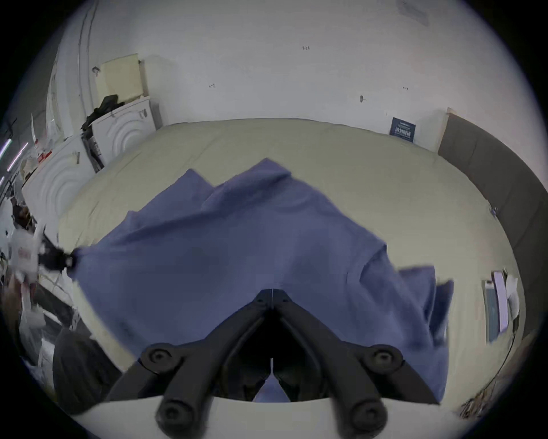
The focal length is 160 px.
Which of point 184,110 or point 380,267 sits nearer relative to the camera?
point 380,267

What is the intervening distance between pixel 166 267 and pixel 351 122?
3.618 feet

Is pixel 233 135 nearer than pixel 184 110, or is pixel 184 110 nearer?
pixel 233 135

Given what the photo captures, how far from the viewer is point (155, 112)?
1.03 m

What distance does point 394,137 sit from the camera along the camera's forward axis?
27.35 inches

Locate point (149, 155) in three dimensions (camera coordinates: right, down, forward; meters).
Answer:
(-0.558, -0.289, 0.548)

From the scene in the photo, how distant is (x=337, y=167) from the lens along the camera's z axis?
382mm

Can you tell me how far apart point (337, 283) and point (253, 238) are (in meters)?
0.13

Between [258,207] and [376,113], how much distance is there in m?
1.00

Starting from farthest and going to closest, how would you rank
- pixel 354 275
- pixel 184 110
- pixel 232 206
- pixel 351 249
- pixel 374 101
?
1. pixel 184 110
2. pixel 374 101
3. pixel 232 206
4. pixel 351 249
5. pixel 354 275

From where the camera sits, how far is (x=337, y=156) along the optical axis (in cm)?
43.3

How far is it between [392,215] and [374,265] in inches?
5.29

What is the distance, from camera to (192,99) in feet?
3.02

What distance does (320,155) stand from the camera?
1.422ft

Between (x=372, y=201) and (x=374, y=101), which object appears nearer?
(x=372, y=201)

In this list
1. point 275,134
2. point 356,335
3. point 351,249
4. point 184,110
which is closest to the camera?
point 356,335

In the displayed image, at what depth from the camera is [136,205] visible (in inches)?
12.07

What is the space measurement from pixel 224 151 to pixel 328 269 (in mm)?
455

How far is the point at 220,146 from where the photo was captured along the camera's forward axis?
19.77 inches

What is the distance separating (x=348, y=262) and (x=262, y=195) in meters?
0.18

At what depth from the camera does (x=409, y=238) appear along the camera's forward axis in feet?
0.73

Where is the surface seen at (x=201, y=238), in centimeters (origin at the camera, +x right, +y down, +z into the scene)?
(-11.1, 2.8, 23.1)

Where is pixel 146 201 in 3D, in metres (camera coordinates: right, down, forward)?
(-0.309, -0.044, 0.313)
